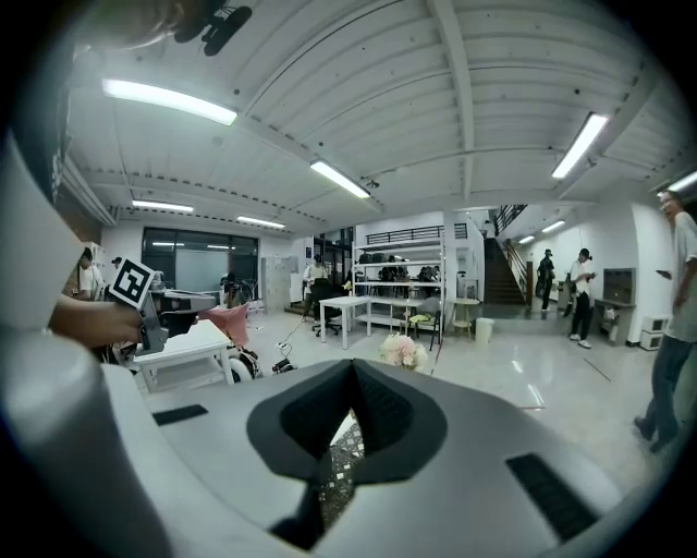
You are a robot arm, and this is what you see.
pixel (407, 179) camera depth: 8.3 feet
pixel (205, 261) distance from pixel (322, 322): 13.8 feet
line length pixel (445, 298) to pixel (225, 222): 20.0 feet
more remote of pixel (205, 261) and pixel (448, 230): pixel (205, 261)
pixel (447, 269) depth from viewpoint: 9.9 feet
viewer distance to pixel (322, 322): 8.9 feet
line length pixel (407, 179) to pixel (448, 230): 4.4 feet
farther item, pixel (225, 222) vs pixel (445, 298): pixel (225, 222)
